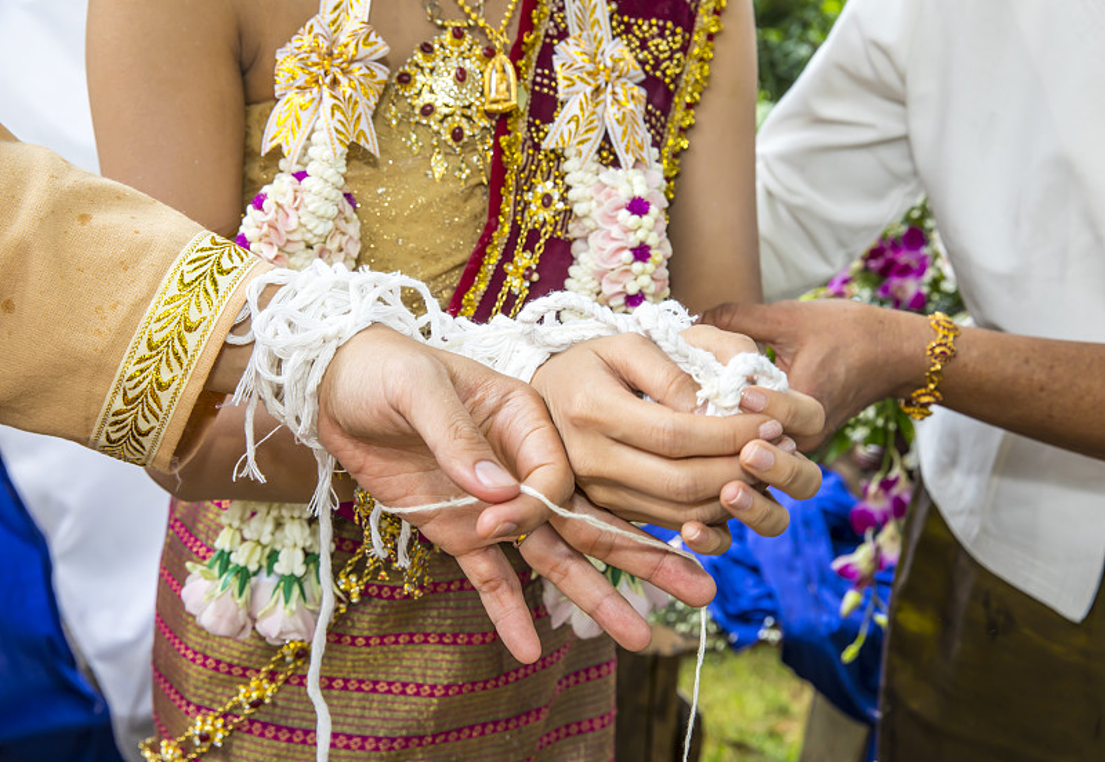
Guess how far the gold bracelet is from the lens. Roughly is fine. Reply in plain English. The gold bracelet appears at a camera distance of 35 in.
